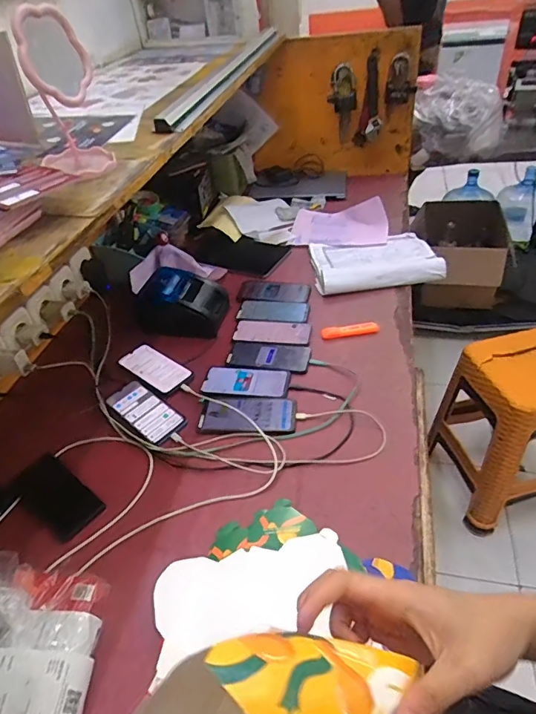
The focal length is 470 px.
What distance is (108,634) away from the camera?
0.579 m

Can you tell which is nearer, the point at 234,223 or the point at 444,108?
the point at 234,223

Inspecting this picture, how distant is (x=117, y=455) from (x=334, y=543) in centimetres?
39.1

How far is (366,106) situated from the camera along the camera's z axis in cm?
154.6

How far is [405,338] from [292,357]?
9.49 inches

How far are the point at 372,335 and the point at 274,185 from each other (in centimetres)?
90.9

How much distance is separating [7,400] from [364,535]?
0.670 m

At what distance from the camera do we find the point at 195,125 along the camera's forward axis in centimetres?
80.3

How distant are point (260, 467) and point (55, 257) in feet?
1.422

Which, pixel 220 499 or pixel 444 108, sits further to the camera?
pixel 444 108

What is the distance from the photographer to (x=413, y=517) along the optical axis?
0.672m

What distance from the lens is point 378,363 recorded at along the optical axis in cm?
92.9

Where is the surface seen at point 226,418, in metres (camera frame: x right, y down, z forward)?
(-0.074, 0.109, 0.822)

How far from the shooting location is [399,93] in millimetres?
1539

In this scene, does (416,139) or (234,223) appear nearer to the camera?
(234,223)

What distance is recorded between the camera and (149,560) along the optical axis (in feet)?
2.134

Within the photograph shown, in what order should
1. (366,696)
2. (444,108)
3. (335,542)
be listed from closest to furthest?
(366,696) → (335,542) → (444,108)

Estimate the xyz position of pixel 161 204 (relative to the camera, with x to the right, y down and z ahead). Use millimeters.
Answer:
(-307, -440, 1348)

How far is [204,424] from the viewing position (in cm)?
82.5

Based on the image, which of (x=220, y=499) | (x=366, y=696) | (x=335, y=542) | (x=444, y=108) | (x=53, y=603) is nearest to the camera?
(x=366, y=696)

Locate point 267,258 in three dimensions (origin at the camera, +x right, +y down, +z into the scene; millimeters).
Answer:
(-1, -279, 1323)

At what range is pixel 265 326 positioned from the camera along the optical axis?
1.039 meters

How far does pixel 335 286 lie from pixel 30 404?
0.707m
